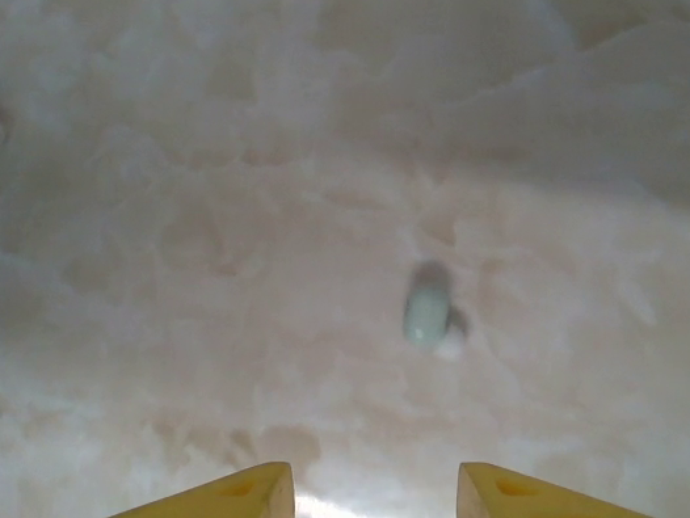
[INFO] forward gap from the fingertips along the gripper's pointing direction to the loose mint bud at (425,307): 3 inches
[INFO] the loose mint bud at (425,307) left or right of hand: right
